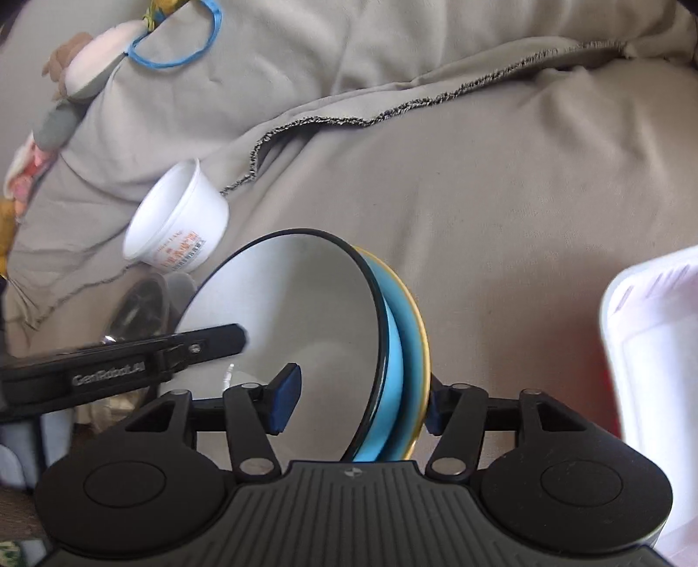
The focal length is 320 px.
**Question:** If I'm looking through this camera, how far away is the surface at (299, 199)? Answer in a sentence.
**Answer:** The depth is 31.5 cm.

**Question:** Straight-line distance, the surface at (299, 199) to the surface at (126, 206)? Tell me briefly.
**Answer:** Approximately 48.3 cm.

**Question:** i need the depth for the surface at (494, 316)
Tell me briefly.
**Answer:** Approximately 17.7 cm.

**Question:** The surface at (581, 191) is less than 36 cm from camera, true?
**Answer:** yes

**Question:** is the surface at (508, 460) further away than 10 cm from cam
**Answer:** no

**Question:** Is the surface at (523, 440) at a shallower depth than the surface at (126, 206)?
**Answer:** yes

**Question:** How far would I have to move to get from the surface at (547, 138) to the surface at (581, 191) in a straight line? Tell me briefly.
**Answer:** Close to 6.8 cm.

